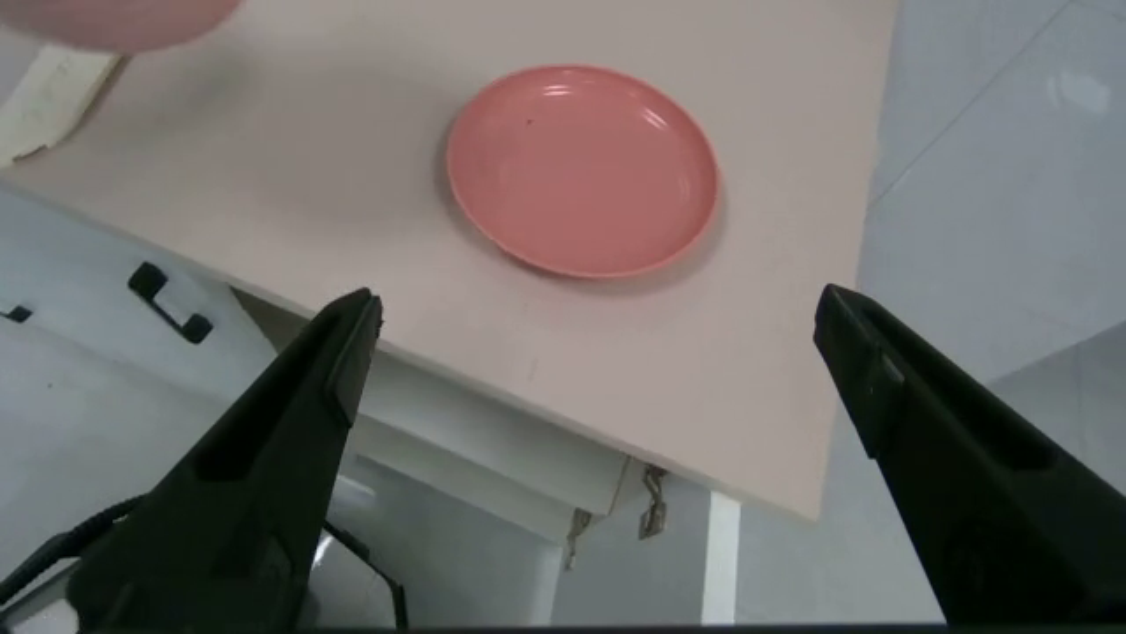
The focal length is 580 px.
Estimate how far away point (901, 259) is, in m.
0.88
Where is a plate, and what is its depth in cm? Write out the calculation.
Location: (581, 168)
Edge pixels: (447, 172), (718, 172)
Size in pixels = 718 - 447 = 271 px
Actual size ≈ 16.6 cm
Distance from the camera = focal length · actual size / size in pixels = 580 · 16.6 / 271 = 35.5 cm
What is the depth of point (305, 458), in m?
0.09
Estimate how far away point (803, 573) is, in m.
0.98
